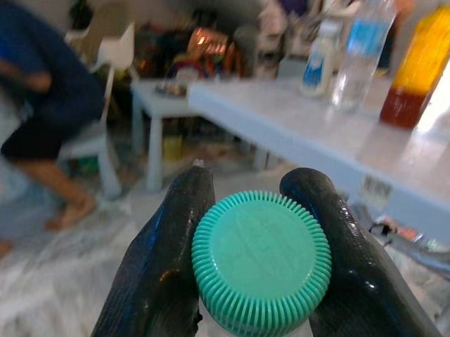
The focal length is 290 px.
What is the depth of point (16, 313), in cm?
88.0
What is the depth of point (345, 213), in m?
0.070
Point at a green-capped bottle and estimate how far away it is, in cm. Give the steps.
Location: (261, 261)
Endpoints: (193, 263), (330, 263)
Apparent span = 330 − 193 = 137 px
Actual span ≈ 3.0 cm
Distance from the camera = focal length × actual span ÷ apparent span = 290 × 3.0 ÷ 137 = 6.4 cm
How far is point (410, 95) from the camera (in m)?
0.441
